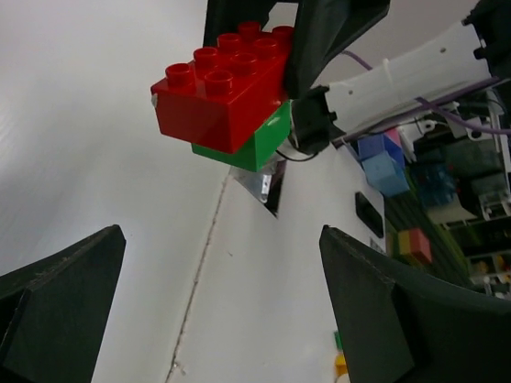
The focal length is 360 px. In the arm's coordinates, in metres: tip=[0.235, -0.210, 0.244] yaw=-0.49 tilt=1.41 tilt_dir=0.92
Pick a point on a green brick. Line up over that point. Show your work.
Green brick: pixel (252, 156)
Spot straight below the gripper: (22, 307)
Offset right in the picture ≈ -0.010 m (as if seen from straight overhead; perspective puts the point's pixel right of the landing spot)
Offset up in the picture ≈ 0.022 m
Picture right, in the arm's axes = (cos(yaw), sin(yaw)) = (cos(-0.49), sin(-0.49)) = (0.882, -0.471)
Picture up, in the arm's axes = (-sin(yaw), cos(yaw)) = (0.471, 0.882)
Move = offset right · picture right + offset up · picture up = -0.010 · (0.882, -0.471) + 0.022 · (0.471, 0.882) = (0.002, 0.024) m
Target = tip + move = (0.235, -0.210) + (0.002, 0.024) = (0.237, -0.186) m
Distance to move = √(0.002² + 0.024²) = 0.024 m
Lined up already (within 0.02 m)? 0.024 ≥ 0.02, so no
